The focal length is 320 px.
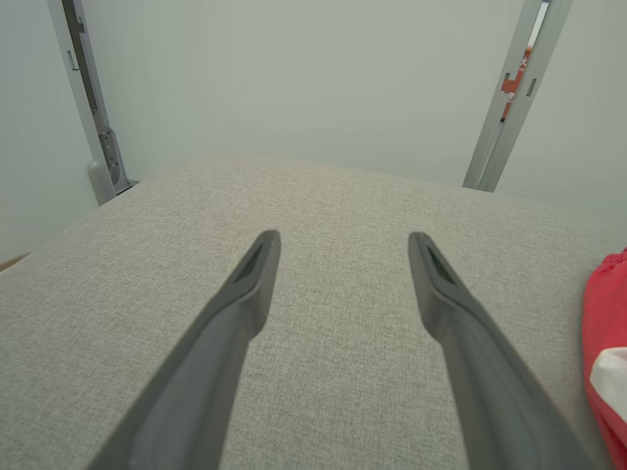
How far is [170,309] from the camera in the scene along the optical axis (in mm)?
245

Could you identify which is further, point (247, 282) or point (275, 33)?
point (275, 33)

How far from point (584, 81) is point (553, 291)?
1.820ft

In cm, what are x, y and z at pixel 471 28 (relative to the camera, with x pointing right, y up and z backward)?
(30.2, 39.7, -57.0)

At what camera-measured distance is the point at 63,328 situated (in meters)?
0.23

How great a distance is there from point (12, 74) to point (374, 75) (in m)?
0.64

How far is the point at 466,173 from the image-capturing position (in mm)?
730

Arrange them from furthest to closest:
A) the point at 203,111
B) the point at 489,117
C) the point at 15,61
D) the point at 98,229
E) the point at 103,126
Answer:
the point at 103,126, the point at 203,111, the point at 489,117, the point at 15,61, the point at 98,229

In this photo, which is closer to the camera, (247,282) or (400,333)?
(247,282)

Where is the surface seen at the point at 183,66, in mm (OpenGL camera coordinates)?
(-312, 407, -763)

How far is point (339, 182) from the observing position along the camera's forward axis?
1.419 ft

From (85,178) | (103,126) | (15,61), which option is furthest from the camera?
(103,126)

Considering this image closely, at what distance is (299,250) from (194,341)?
0.23 m

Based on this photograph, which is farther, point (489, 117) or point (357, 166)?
point (357, 166)

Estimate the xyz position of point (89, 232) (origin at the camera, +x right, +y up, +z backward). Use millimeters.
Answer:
(-226, 3, -327)

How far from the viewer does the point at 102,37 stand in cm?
77.2

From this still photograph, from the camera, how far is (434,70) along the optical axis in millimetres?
628

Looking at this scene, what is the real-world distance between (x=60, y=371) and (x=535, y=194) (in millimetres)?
866

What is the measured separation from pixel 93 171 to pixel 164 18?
0.38m

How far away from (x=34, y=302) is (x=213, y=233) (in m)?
0.15

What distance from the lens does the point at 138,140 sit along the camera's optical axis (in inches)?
36.21

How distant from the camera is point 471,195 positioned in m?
0.43

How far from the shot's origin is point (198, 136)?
862 mm
